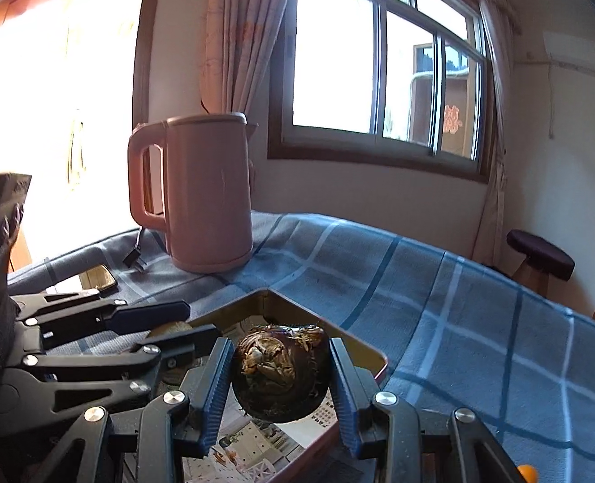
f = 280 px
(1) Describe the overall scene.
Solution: A black gripper holds a dark, round item above an open tin on a table covered with a blue plaid cloth. A pink kettle stands on the table to the left. Behind it are a bright window with curtains, a pale wall and a stool with a dark seat.
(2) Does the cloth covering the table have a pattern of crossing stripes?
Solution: Yes, it does.
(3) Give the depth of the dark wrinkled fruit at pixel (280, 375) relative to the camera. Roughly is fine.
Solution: approximately 9 cm
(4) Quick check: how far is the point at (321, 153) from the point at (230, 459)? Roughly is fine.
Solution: approximately 121 cm
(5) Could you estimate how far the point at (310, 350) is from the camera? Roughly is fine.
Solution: approximately 10 cm
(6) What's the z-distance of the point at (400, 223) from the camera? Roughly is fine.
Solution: approximately 158 cm
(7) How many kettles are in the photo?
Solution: There is one kettle.
